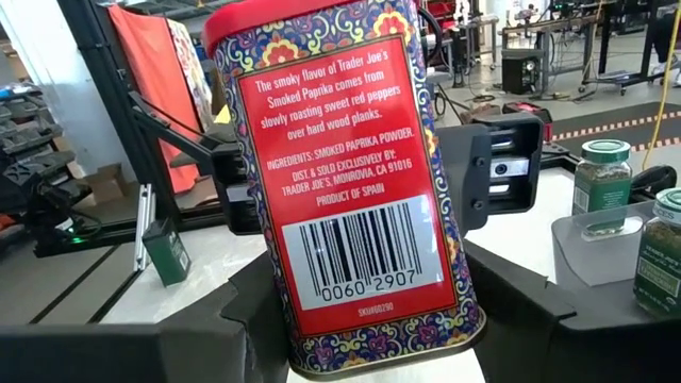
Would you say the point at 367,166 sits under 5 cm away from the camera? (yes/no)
No.
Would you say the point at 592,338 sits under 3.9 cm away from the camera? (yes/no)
No.
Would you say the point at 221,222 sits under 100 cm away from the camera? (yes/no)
Yes.
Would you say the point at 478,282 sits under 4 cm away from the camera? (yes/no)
No.
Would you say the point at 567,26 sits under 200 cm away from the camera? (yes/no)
No.
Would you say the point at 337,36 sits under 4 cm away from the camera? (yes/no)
No.
